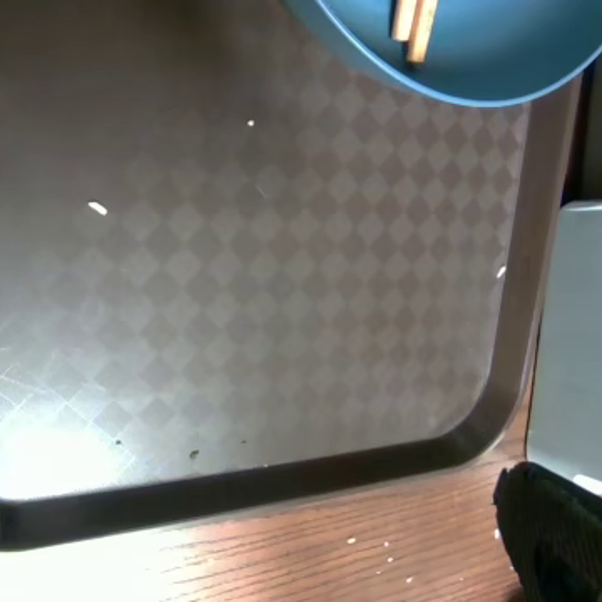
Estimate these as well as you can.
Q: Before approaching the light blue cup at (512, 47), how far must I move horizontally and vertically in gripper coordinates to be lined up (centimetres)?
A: Right 11.6 cm, then up 6.8 cm.
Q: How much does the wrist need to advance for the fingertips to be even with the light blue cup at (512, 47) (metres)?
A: Approx. 0.185 m.
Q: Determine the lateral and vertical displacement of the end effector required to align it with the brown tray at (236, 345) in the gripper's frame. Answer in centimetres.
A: Left 0.2 cm, then down 4.7 cm.
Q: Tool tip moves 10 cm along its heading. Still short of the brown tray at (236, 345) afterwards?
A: Yes.
